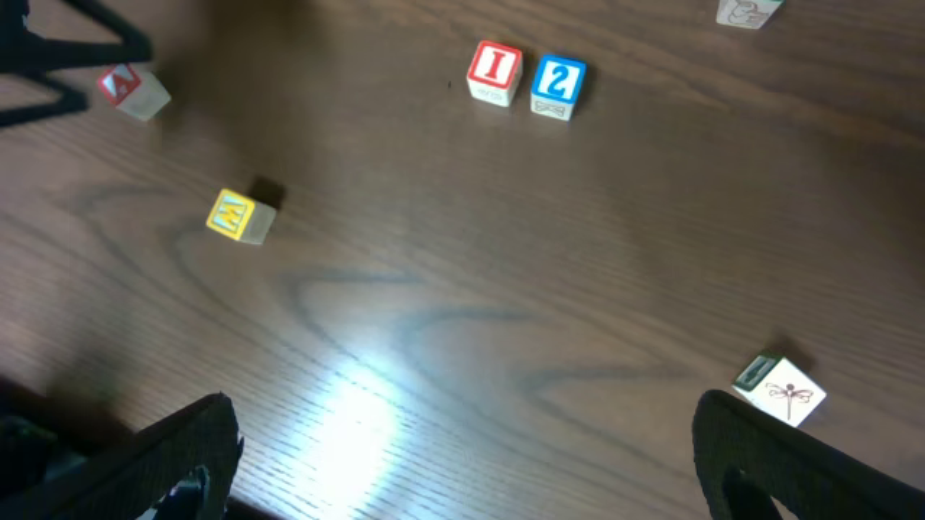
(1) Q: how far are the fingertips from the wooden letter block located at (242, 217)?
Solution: 29.0 cm
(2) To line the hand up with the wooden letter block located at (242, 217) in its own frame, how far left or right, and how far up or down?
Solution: left by 15.5 cm and down by 4.0 cm
